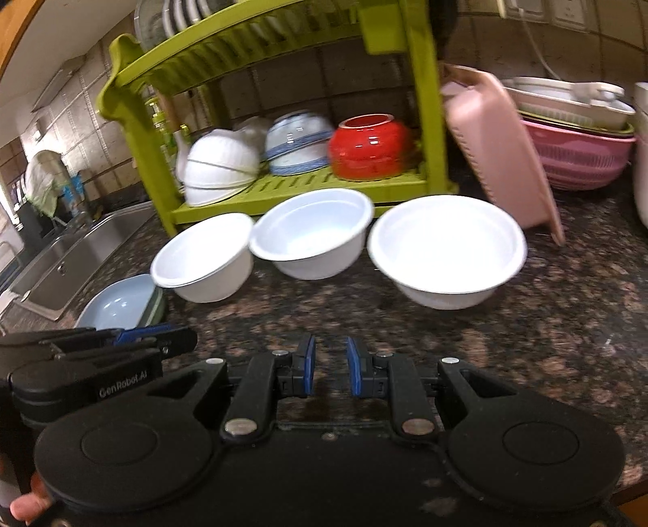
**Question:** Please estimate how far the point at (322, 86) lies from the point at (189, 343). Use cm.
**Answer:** Somewhere around 55.0 centimeters.

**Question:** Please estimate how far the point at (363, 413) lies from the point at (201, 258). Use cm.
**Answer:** Somewhere around 27.5 centimeters.

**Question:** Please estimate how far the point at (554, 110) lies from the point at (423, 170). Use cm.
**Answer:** Somewhere around 20.7 centimeters.

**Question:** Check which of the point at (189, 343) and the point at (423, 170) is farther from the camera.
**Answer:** It would be the point at (423, 170).

